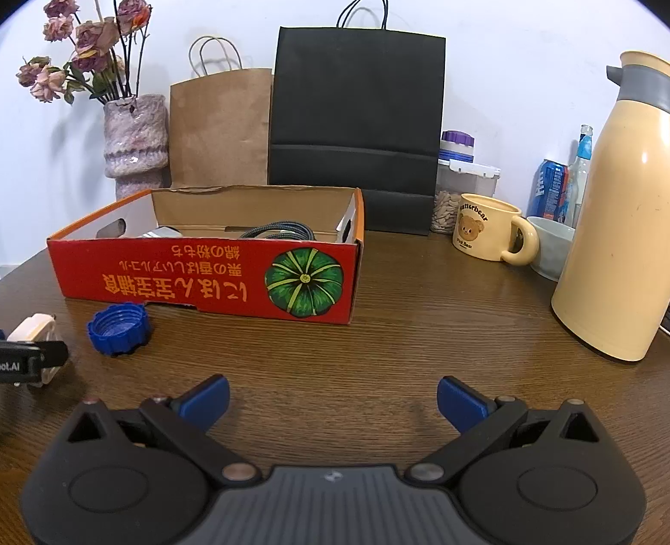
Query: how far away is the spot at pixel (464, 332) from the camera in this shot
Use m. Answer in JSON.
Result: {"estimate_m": 0.255}
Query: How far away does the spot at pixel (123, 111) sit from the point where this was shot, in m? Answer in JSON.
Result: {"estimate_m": 0.414}
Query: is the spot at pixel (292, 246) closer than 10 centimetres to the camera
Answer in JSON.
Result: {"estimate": false}
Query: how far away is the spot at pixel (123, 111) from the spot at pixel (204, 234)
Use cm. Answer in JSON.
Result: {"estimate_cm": 28.9}
